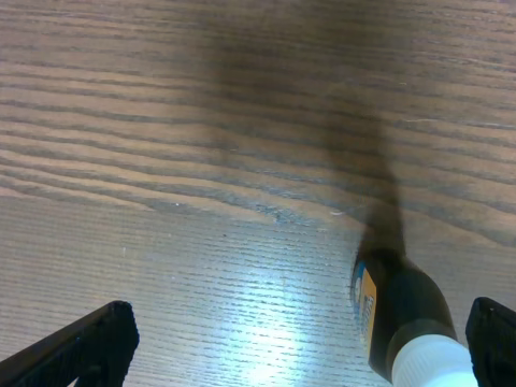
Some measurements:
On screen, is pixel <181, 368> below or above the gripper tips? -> In the picture, pixel <181, 368> is below the gripper tips.
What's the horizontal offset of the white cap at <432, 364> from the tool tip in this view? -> Measured left/right from the fingertips, the white cap at <432, 364> sits 4.4 cm right.
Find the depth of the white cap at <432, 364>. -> The white cap at <432, 364> sits 10.8 cm from the camera.
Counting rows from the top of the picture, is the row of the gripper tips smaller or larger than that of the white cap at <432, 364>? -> The row number is smaller for the gripper tips.
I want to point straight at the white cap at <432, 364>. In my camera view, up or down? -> As shown by the wrist cam, the gripper reaches the white cap at <432, 364> in aim by moving down.
